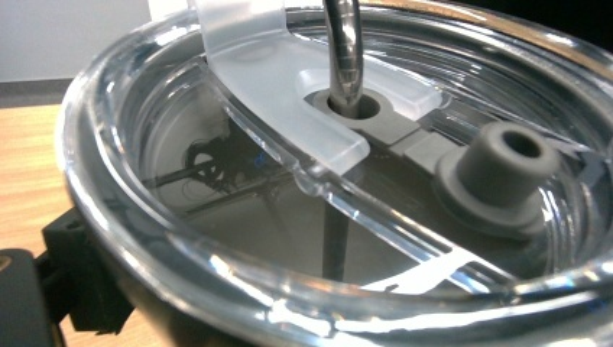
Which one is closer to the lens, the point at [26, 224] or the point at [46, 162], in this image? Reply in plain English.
The point at [26, 224] sits closer.
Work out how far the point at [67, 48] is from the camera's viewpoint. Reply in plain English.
That's 56.2 inches.
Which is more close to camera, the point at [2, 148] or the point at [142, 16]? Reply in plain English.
The closer one is the point at [2, 148].
